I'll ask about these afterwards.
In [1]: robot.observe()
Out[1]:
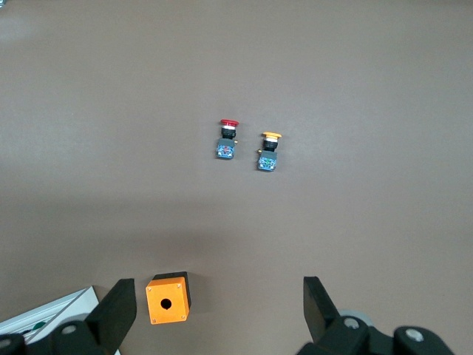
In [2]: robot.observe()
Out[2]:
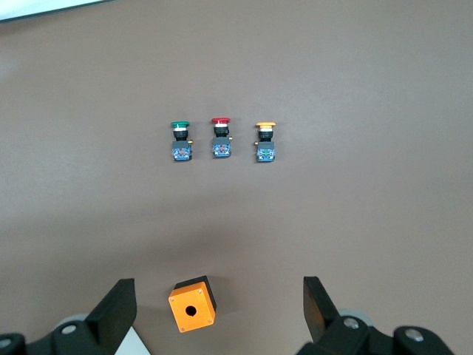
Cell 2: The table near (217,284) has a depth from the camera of 62 cm.
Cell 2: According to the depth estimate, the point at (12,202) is 62 cm from the camera.
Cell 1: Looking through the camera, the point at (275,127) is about 60 cm away.
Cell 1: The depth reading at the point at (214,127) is 60 cm.
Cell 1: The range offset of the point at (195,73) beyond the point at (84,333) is 49 cm.
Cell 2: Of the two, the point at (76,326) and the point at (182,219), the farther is the point at (182,219).
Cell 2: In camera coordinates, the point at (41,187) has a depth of 62 cm.
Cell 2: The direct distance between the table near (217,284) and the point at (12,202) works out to 48 cm.
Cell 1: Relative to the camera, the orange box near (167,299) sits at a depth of 57 cm.
